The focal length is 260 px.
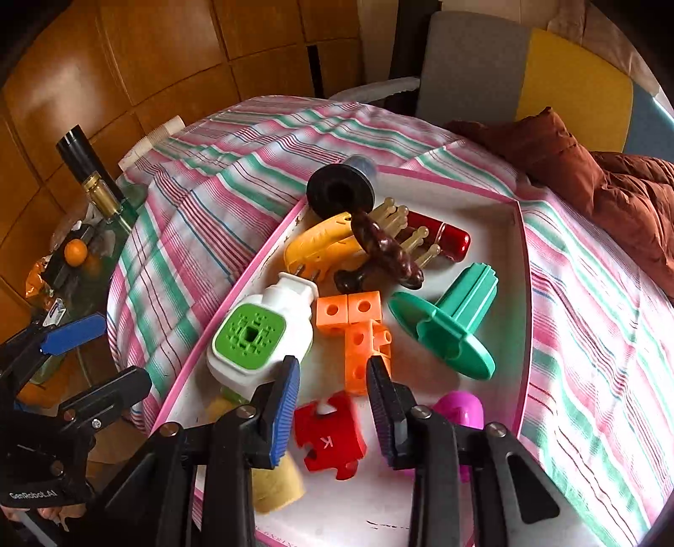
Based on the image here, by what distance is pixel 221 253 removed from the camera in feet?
0.780

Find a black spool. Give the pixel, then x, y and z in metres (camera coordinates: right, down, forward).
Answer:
[341,192], at (0.009, -0.086, 0.208)

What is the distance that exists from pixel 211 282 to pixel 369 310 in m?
0.148

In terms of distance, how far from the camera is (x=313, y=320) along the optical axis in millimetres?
171

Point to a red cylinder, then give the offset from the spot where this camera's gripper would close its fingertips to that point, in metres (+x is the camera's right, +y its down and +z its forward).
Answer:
[451, 238], offset (0.089, -0.078, 0.047)

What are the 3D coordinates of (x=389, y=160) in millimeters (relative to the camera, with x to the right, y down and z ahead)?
(72, -168, 290)

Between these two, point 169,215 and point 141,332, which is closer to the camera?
point 141,332

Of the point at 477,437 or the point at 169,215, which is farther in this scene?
the point at 169,215

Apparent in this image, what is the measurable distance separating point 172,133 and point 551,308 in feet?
3.196

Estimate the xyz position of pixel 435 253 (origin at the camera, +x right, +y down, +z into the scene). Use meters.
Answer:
(0.065, -0.025, 0.152)

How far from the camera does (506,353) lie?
14.1 cm

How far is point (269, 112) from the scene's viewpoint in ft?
1.641

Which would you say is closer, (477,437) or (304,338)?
(477,437)

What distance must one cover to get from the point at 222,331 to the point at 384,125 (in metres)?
0.405

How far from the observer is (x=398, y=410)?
0.256ft

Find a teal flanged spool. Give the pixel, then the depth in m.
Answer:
(451, 324), 0.126 m

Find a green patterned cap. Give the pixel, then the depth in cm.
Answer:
(253, 337), 13.8 cm

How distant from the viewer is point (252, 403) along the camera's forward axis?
3.41 inches

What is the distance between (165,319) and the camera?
0.654ft

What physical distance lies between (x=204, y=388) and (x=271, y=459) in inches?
4.37

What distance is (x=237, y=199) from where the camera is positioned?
0.290 meters
